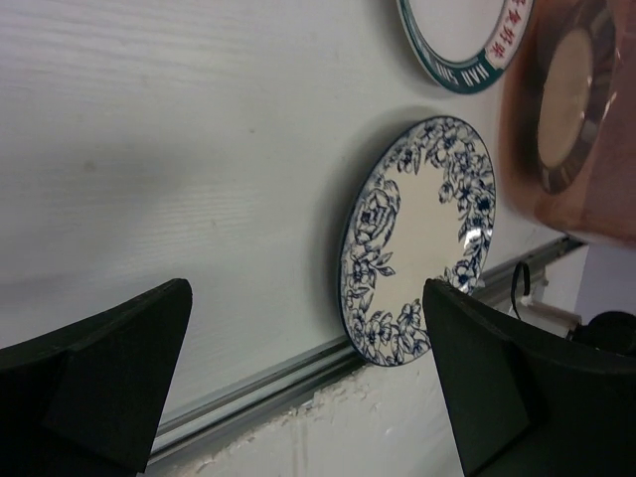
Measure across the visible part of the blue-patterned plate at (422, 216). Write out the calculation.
True size ≈ 21.1 cm
Edges: (368, 360), (464, 122)
Size in the image = √((464 − 368)² + (360 − 122)²) = 257 px
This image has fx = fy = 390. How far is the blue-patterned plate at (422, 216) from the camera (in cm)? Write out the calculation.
Distance from the camera = focal length × true size / size in the image = 390 × 21.1 / 257 = 32.0 cm
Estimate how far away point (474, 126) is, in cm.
36.1
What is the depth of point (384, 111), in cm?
27.9
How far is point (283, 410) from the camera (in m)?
0.287
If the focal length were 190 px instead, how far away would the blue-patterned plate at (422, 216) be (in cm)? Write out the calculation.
Distance from the camera = focal length × true size / size in the image = 190 × 21.1 / 257 = 15.6 cm
